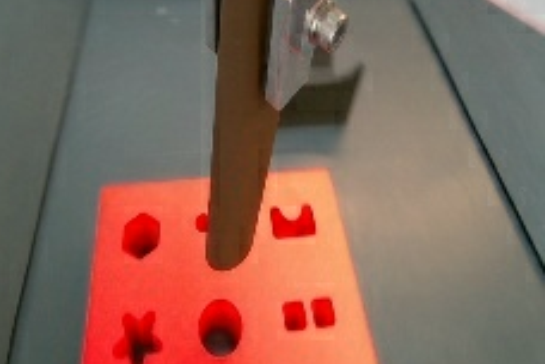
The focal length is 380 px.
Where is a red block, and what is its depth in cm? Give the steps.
Location: (278, 343)
Edge pixels: (92, 302), (359, 302)
Apparent size = 359 - 92 = 267 px
Physical size ≈ 22.5 cm
Distance = focal length × physical size / apparent size = 380 × 22.5 / 267 = 32.0 cm
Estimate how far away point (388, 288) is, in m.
0.378
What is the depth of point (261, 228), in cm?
34.9
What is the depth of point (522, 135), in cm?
44.6
